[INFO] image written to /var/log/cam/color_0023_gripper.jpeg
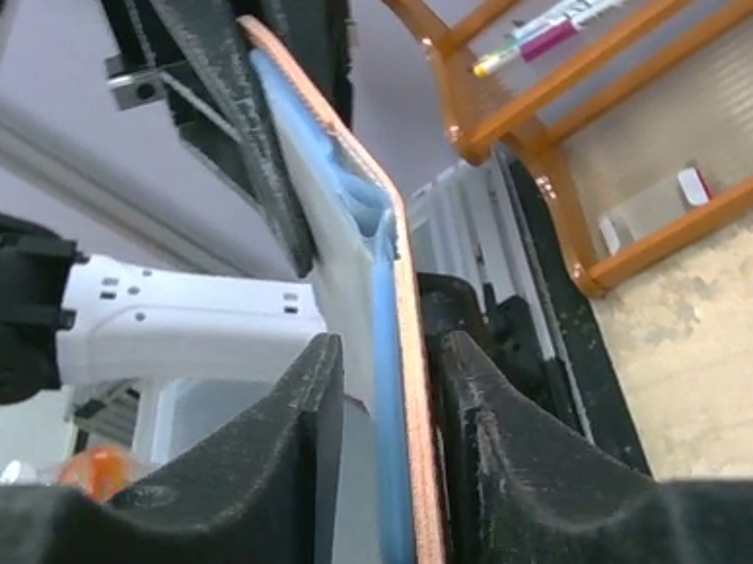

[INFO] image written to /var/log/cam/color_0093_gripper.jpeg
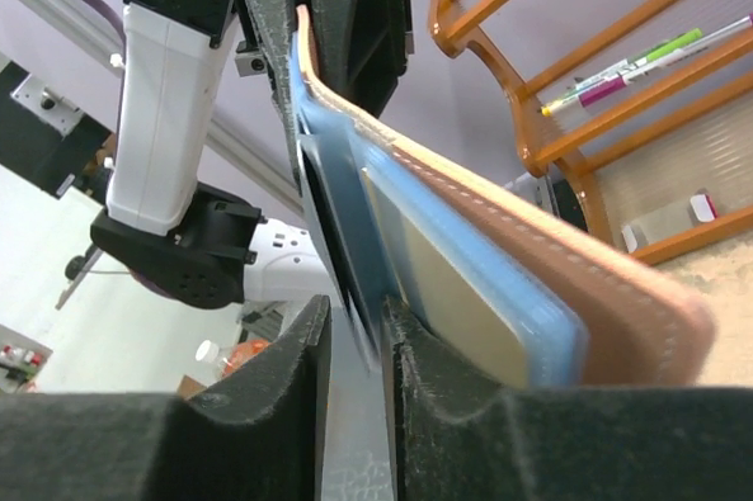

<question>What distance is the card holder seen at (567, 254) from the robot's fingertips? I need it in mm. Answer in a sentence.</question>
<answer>Measured at the fingertips, my distance to the card holder seen at (567, 254) is 78 mm.</answer>
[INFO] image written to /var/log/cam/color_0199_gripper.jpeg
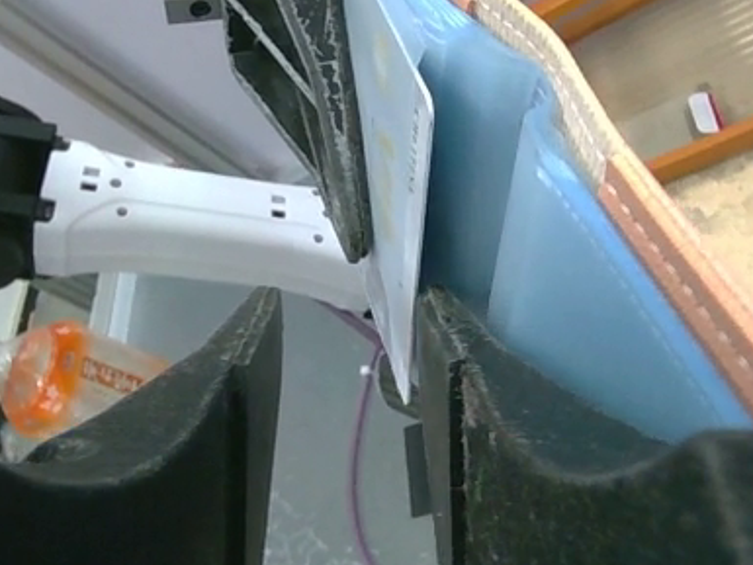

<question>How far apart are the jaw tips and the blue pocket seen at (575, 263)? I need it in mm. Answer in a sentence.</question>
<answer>The blue pocket seen at (575, 263) lies roughly 58 mm from the fingertips.</answer>
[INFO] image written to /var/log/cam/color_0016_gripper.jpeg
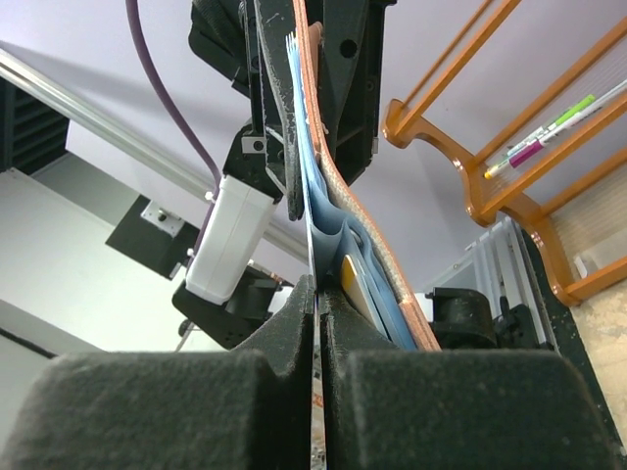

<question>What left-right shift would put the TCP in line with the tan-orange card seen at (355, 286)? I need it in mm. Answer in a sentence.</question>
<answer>The TCP must translate sideways to align with the tan-orange card seen at (355, 286), by 12 mm right.</answer>
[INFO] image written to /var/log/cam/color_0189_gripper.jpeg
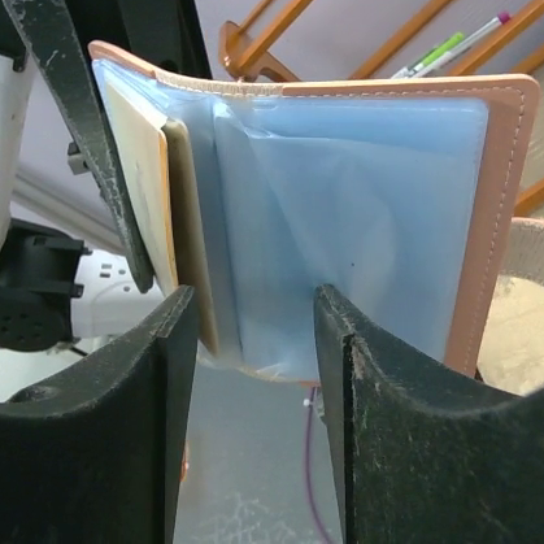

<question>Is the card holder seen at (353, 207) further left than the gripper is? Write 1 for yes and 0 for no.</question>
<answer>0</answer>
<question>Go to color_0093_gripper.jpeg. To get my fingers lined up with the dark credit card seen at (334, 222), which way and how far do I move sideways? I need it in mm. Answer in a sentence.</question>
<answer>The sideways correction needed to align the end effector with the dark credit card seen at (334, 222) is 5 mm left.</answer>
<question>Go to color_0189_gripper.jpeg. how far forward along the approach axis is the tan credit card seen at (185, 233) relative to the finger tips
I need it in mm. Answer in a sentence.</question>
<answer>The fingertips would draw even with the tan credit card seen at (185, 233) after a forward move of 13 mm.</answer>
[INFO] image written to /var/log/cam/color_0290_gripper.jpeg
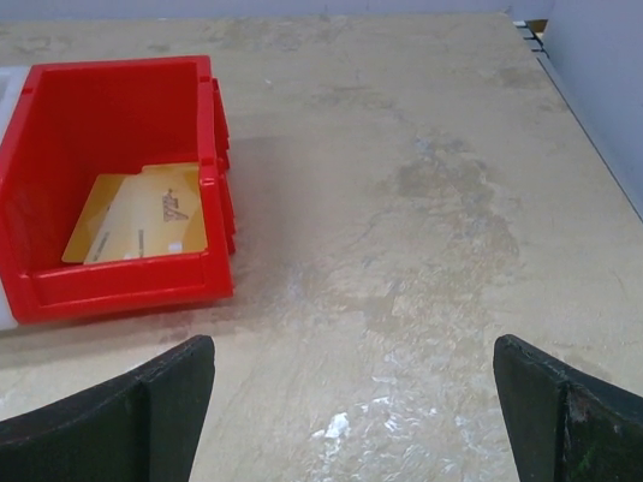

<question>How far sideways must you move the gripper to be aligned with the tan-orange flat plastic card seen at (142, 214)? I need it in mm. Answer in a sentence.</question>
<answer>The side-to-side move that centers the gripper on the tan-orange flat plastic card seen at (142, 214) is 147 mm left.</answer>
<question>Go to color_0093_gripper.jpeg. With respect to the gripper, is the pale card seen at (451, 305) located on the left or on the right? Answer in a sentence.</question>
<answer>To center on the pale card seen at (451, 305), the arm must translate right.</answer>
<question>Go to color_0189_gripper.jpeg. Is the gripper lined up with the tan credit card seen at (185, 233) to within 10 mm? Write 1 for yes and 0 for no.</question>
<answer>0</answer>
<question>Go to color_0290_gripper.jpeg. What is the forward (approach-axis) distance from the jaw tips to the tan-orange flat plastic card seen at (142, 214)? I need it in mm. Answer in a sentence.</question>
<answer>Measured along the approach axis, the fingertips are short of the tan-orange flat plastic card seen at (142, 214) by 166 mm.</answer>
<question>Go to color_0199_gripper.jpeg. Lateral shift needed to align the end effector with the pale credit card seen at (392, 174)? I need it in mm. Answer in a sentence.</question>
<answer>Centering the tool tip on the pale credit card seen at (392, 174) calls for a sideways translation of 9 mm right.</answer>
